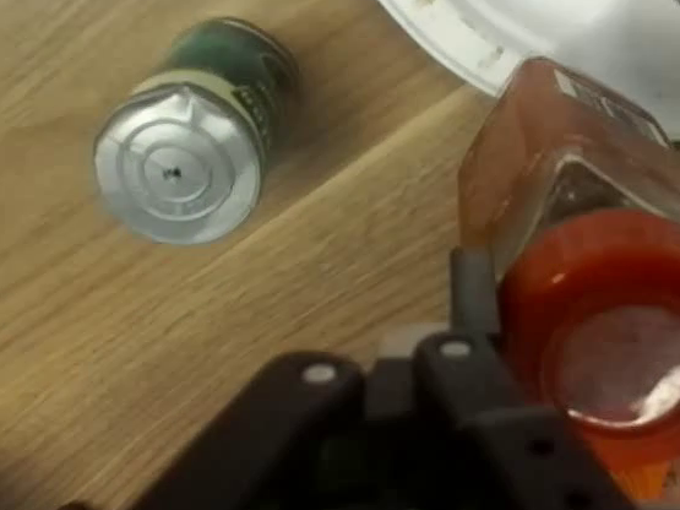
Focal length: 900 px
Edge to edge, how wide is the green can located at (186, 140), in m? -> 0.039
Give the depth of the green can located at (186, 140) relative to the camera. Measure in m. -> 0.230
